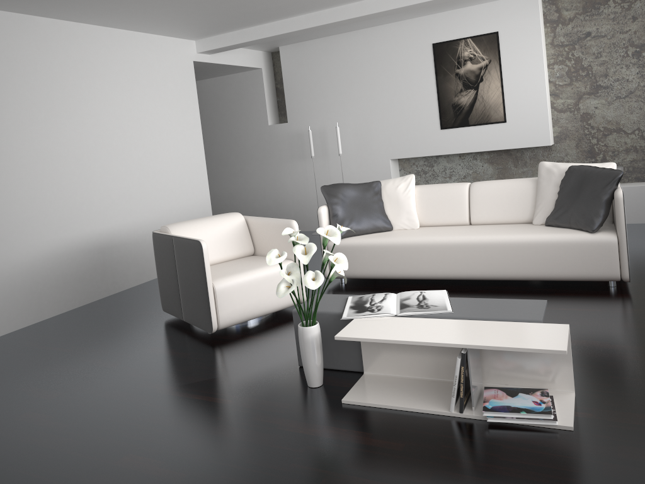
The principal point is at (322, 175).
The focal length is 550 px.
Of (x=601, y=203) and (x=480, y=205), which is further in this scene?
(x=480, y=205)

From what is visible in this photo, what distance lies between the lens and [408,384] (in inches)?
103

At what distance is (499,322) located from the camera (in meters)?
2.45

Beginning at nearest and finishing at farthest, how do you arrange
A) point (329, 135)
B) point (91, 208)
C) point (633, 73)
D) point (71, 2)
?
point (71, 2) < point (91, 208) < point (633, 73) < point (329, 135)

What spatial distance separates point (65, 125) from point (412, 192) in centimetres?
308

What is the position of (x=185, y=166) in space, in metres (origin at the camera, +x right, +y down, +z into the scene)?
(-1.51, -0.10, 6.11)

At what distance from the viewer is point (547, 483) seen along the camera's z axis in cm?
183

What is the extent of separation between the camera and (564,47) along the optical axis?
605cm

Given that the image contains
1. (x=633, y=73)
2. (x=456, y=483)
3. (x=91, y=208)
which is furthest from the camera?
(x=633, y=73)

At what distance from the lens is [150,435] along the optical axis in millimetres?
2444

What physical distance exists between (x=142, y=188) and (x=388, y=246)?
2.65 metres

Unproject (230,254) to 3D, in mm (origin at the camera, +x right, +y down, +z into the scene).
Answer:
(-704, 606, 4231)

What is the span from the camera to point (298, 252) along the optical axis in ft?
8.41

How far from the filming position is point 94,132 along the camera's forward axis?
16.7 feet

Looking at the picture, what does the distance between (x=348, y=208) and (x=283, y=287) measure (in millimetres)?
2188

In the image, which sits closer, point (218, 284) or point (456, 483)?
point (456, 483)

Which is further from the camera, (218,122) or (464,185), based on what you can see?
(218,122)

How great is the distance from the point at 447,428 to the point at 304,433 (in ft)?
1.93

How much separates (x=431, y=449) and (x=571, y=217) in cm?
240

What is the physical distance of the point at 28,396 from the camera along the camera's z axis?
3022 millimetres

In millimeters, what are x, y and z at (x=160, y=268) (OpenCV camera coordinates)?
(-1194, 685, 4099)

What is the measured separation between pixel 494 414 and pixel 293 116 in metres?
5.59

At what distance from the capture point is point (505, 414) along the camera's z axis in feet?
7.24
